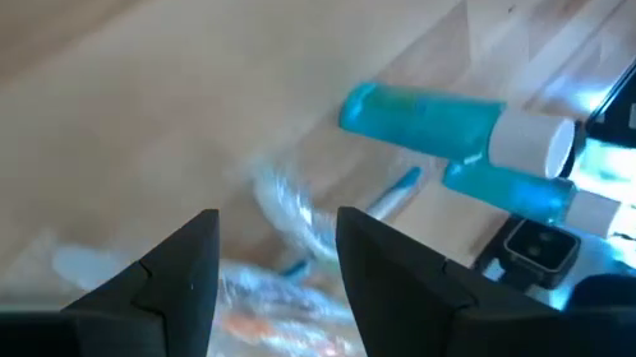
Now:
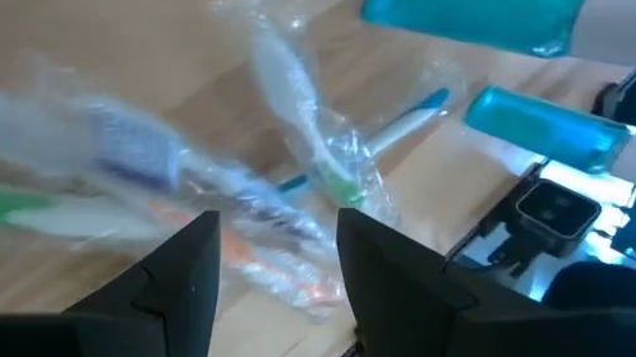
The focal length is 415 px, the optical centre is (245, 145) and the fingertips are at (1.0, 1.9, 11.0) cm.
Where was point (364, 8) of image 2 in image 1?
[341, 118]
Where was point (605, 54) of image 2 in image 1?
[512, 166]
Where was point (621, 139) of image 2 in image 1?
[568, 196]
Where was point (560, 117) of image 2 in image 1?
[519, 178]
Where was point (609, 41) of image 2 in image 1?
[513, 158]
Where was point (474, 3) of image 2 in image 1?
[419, 123]
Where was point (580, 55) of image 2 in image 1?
[499, 164]
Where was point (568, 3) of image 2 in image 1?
[484, 127]
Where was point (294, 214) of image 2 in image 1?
[300, 293]
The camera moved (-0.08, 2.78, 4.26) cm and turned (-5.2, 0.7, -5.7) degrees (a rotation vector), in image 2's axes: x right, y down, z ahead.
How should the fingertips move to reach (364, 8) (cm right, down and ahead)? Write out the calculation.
Match in image 1: (341, 118)
Lens distortion: small
Without the rotation = (341, 118) rotated by (5.2, -0.7, 5.7) degrees = (341, 90)
Disparity in y = 90 - 8 = 82 px
Pixels from centre = 90 - 145 = -55 px
Depth = (focal length * move down - pixels from centre * move ahead) / disparity = (415 * 2.78 - (-55) * 4.26) / 82 = (1153.7 - (-234.3)) / 82 = 1388 / 82 = 16.9 cm
Right of the camera = (x - centre x) * depth / focal length = (364 - 245) * 16.9 / 415 = 4.8 cm
Down from the camera = (y - centre y) * depth / focal length = (8 - 145) * 16.9 / 415 = -5.6 cm
From the fingertips = (right, down, depth) - fingertips = (4.8, -5.6, 16.9) - (1.0, 1.9, 11.0) = (3.8, -7.5, 5.9) cm
Between the fingers? no
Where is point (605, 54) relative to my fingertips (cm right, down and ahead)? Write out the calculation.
Match in image 1: (512, 166)
Lens distortion: small
Without the rotation = (512, 166) rotated by (5.2, -0.7, 5.7) degrees = (503, 154)
Disparity in x = 503 - 605 = -102 px
Pixels from centre = 503 - 245 = 258 px
Depth = (focal length * move right - pixels from centre * move ahead) / disparity = (415 * (-0.08) - 258 * 4.26) / (-102) = (-33.2 - 1099.08) / (-102) = -1132.28 / (-102) = 11.1 cm
Right of the camera ~ 9.8 cm
Down from the camera ~ -2.5 cm
From the fingertips = (right, down, depth) - fingertips = (9.8, -2.5, 11.1) - (1.0, 1.9, 11.0) = (8.8, -4.4, 0.1) cm
Between the fingers? no
